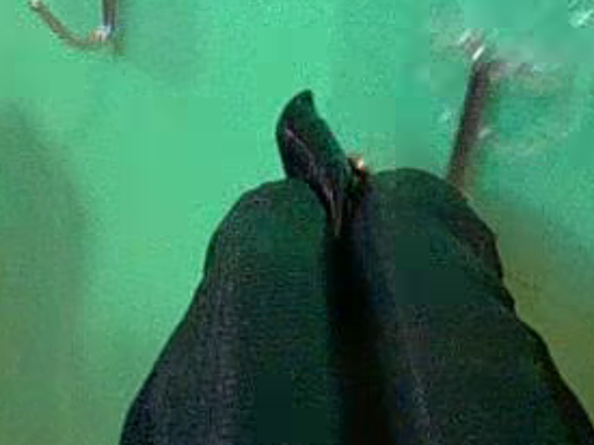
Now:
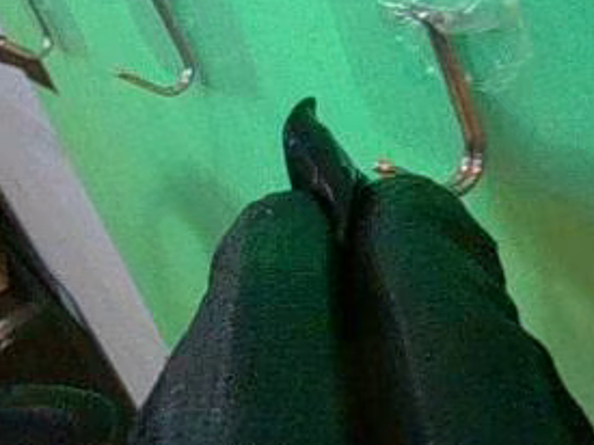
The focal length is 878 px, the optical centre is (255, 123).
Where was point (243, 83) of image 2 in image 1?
[167, 61]
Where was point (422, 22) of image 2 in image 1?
[471, 63]
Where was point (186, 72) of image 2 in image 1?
[104, 28]
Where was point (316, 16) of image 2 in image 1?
[315, 18]
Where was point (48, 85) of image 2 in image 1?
out of view
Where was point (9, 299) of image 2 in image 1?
out of view
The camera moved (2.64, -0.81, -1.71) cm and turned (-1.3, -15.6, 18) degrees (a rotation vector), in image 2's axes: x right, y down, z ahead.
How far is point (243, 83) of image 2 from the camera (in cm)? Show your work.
Match in image 1: (167, 61)
Lens distortion: small
Without the rotation = (167, 61) rotated by (1.3, 15.6, -18) degrees = (386, 33)
Shift in x = 386 - 243 = 143 px
Pixels from centre = 386 - 255 = 131 px
Depth = (focal length * move right - pixels from centre * move ahead) / shift = (878 * 2.64 - 131 * (-1.71)) / 143 = (2317.92 - (-224.01)) / 143 = 2541.93 / 143 = 17.8 cm
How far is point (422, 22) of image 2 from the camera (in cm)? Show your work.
Match in image 1: (471, 63)
Lens distortion: small
Without the rotation = (471, 63) rotated by (1.3, 15.6, -18) degrees = (709, -76)
Shift in x = 709 - 422 = 287 px
Pixels from centre = 709 - 255 = 454 px
Depth = (focal length * move right - pixels from centre * move ahead) / shift = (878 * 2.64 - 454 * (-1.71)) / 287 = (2317.92 - (-776.34)) / 287 = 3094.26 / 287 = 10.8 cm
